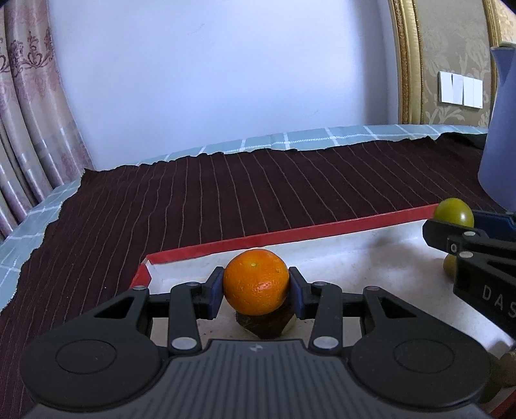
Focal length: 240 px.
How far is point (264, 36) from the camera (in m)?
0.55
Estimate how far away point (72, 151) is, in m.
0.84
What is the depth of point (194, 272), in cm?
20.6
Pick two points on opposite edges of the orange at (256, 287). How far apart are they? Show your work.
Real span ~ 3.9 cm
Opposite edges: (256, 248), (256, 315)
Apparent span = 315 - 248 = 67 px
